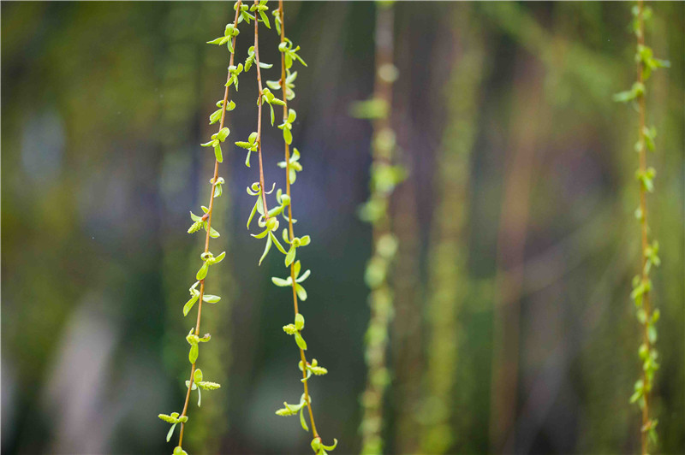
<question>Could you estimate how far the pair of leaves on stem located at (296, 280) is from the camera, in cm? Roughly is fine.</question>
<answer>46 centimetres</answer>
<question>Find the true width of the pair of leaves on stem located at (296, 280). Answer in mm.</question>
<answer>23 millimetres</answer>
